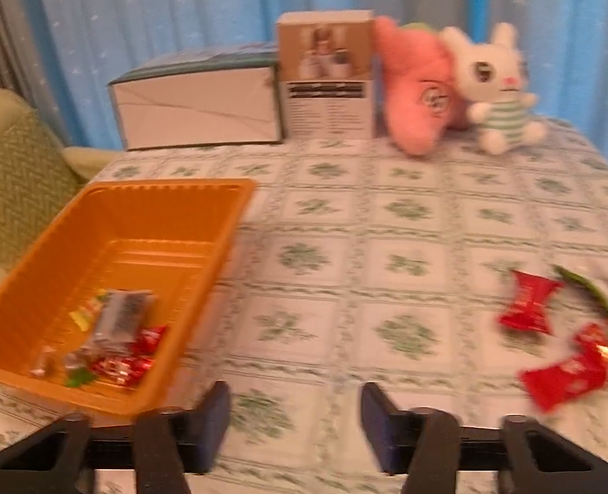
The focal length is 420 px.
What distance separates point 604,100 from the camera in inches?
26.94

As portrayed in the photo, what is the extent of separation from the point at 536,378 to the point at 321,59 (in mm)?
491

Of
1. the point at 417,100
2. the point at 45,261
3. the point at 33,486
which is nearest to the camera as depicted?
the point at 33,486

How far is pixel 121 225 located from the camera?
0.474 metres

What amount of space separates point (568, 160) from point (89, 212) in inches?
26.19

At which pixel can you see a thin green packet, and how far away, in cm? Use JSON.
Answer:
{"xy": [588, 288], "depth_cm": 33.9}

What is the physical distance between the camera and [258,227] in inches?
18.74

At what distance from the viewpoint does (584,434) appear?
246 mm

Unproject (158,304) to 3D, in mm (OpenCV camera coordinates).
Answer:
(-138, 54, 392)

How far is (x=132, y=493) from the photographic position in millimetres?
233

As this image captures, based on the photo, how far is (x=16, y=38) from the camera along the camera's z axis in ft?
3.597

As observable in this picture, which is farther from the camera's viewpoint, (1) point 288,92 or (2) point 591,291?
(1) point 288,92

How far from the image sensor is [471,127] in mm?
661

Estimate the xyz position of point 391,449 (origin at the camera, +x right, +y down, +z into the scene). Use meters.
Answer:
(0.020, 0.045, 0.088)

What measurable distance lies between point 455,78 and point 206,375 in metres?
0.507

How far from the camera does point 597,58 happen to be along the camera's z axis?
2.112 feet

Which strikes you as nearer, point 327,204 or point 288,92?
point 327,204

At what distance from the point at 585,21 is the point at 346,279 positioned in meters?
0.708
